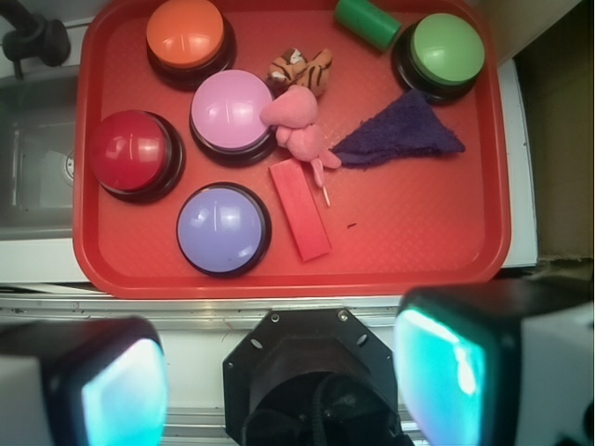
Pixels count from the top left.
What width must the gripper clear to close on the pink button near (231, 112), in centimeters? 5.9 centimeters
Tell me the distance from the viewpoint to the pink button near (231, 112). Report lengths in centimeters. 25.5 centimeters
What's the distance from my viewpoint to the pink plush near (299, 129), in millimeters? 252 millimeters
